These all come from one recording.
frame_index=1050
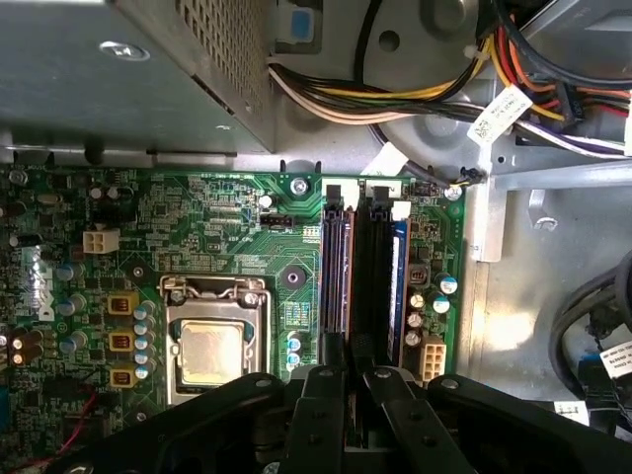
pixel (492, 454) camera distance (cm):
9.6
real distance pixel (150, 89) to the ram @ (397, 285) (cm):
12.0
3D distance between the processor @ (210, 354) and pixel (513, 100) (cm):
17.3
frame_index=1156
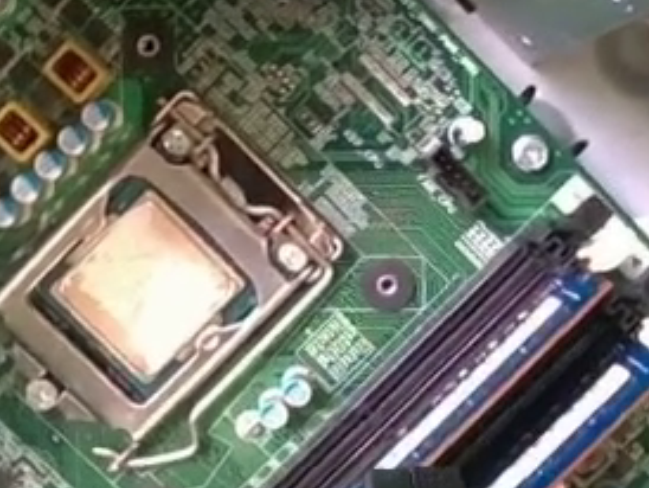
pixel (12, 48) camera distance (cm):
20.6
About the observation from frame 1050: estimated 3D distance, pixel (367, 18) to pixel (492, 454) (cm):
18.1
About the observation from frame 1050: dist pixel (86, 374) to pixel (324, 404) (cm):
15.5
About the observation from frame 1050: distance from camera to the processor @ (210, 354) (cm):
18.7
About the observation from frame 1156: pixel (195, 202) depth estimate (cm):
20.5
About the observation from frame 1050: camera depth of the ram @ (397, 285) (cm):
16.3
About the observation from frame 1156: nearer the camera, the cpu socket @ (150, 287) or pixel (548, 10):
pixel (548, 10)
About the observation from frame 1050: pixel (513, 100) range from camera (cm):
15.2
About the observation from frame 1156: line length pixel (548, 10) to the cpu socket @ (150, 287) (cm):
10.1
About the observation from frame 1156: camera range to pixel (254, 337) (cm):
21.1
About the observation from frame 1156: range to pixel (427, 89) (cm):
20.8
